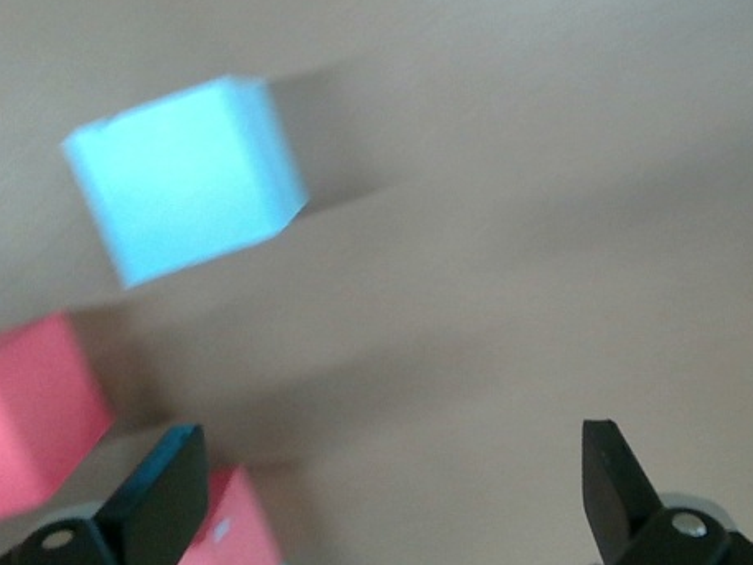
If you start at the light blue block located at x=190, y=178 and move toward the red block located at x=7, y=409 in the picture, do you go down or up?
[A] up [B] down
Answer: [B]
If the gripper were moved to the right, would it end up farther from the red block located at x=7, y=409?
[A] No [B] Yes
Answer: [B]
Given that the red block located at x=7, y=409 won't move, must the light blue block located at x=190, y=178 go left or right to reach it?
[A] left [B] right
Answer: [A]
Does the gripper overshoot the red block located at x=7, y=409 with its fingertips when it advances 3.8 inches in its pointing direction?
[A] Yes [B] No
Answer: [A]
